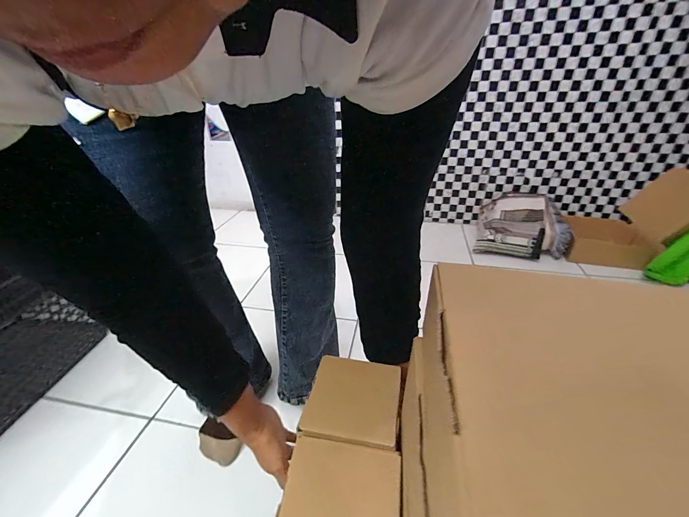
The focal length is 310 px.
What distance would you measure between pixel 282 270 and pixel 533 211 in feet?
4.059

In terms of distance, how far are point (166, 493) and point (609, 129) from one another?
1.799 meters

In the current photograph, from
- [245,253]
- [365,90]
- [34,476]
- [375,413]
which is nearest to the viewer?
[365,90]

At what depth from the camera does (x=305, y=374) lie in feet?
2.172

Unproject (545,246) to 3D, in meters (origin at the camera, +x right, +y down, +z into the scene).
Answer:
(0.835, -0.050, 1.292)

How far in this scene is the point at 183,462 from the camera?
620 millimetres

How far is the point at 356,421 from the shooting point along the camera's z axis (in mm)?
344

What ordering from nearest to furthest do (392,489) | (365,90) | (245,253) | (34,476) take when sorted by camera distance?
(365,90)
(392,489)
(34,476)
(245,253)

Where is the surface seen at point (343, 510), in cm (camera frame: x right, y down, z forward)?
(-0.1, 22.2, 27.5)

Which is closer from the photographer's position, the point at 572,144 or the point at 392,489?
the point at 392,489

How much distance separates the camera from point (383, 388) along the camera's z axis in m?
0.370

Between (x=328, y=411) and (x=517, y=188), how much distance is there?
143.4 cm

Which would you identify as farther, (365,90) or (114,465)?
(114,465)

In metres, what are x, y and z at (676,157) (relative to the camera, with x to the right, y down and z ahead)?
(1.304, -0.395, 1.222)

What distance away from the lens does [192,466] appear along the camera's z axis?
0.612 meters

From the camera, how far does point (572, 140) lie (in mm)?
1295

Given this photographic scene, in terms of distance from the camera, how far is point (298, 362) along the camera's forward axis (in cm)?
64.8

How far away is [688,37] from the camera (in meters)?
1.018

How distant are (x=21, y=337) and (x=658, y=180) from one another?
2.274 m

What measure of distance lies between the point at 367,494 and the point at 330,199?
39.2 centimetres

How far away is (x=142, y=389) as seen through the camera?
2.434ft

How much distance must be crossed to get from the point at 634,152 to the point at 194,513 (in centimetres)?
182.8

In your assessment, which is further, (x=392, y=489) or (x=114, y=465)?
(x=114, y=465)
